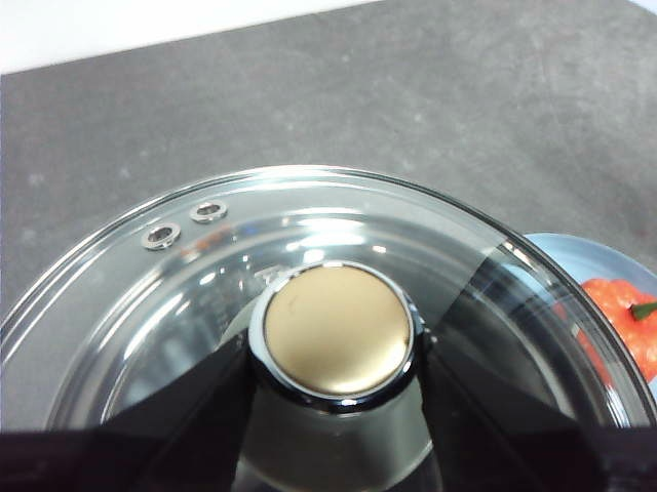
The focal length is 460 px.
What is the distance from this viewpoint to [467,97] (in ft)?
1.998

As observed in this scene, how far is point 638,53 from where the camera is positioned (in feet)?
2.369

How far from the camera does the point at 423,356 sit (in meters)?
0.116

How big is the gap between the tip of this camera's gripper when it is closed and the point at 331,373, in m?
0.030

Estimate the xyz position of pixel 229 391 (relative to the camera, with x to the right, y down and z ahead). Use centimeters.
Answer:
(-2.3, 3.1, 10.1)

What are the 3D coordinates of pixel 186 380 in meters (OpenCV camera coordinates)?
(-0.031, 0.028, 0.097)

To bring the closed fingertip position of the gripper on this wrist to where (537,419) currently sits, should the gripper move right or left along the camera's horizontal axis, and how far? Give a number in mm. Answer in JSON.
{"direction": "right", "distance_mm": 35}

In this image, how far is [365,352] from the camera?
0.348ft

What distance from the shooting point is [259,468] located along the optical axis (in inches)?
4.52

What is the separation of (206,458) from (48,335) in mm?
90

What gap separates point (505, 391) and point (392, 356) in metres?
0.025

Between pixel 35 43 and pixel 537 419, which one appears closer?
pixel 537 419

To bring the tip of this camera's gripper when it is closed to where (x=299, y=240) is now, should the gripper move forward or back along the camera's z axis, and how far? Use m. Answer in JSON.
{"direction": "forward", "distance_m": 0.048}

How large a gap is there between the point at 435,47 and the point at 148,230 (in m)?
0.624

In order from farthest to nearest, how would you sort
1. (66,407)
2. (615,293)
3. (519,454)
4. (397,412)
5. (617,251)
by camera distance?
1. (617,251)
2. (615,293)
3. (66,407)
4. (397,412)
5. (519,454)

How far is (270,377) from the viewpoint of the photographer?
0.104 meters

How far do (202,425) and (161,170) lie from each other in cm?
42.9

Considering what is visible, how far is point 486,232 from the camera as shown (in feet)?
0.591

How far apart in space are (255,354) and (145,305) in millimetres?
73

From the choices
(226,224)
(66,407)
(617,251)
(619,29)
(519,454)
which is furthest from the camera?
(619,29)

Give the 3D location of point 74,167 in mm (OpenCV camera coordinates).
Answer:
(-260, -79, 465)

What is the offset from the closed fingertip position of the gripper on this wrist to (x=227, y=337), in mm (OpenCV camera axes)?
(-32, 0, 5)

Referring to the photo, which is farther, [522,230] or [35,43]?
[35,43]

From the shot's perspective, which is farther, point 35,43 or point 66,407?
point 35,43

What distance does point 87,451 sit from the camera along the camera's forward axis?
0.055 metres

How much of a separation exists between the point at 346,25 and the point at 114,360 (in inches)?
26.61

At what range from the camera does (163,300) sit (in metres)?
0.164
